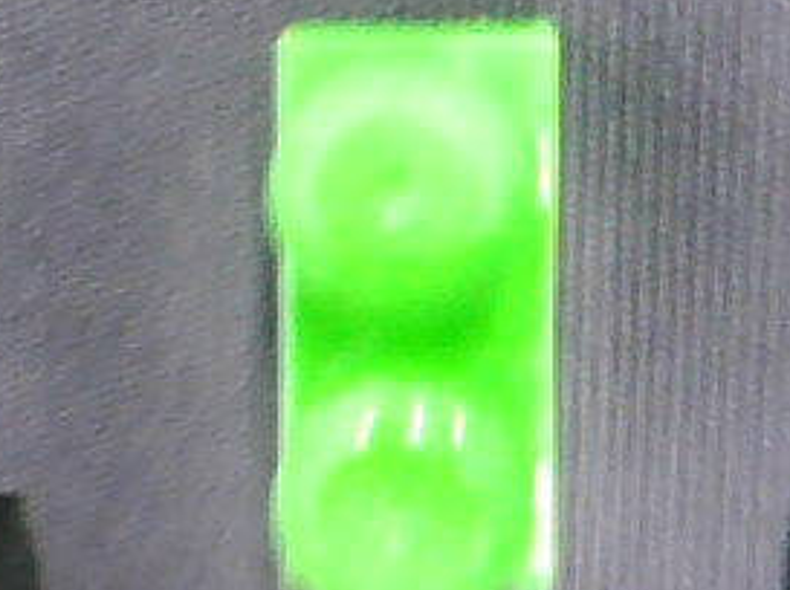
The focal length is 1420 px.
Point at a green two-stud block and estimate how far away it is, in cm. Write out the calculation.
Position in the image: (412, 331)
Edge pixels: (279, 332), (554, 332)
Size in the image = 554 - 279 = 275 px
Physical size ≈ 2.9 cm
Depth = focal length × physical size / size in the image = 1420 × 2.9 / 275 = 15.0 cm
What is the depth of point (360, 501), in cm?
13.5
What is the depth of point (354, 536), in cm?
13.5
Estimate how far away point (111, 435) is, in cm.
19.0
